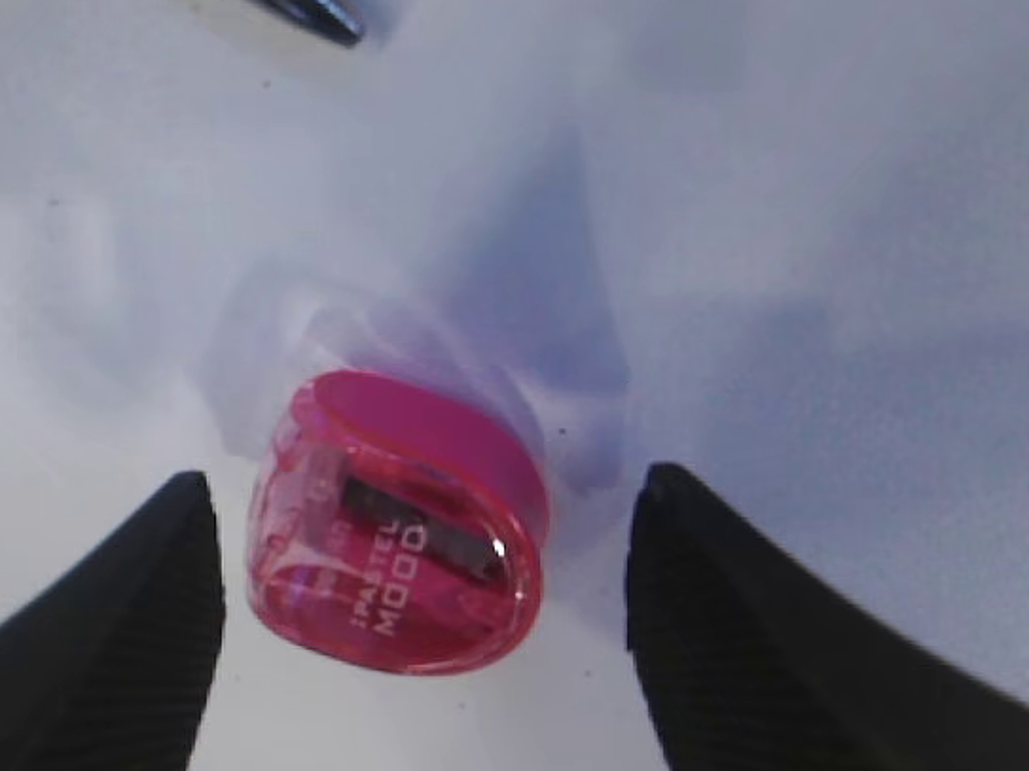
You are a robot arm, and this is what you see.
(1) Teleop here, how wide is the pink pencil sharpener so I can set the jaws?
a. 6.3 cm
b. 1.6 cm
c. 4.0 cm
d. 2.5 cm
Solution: c
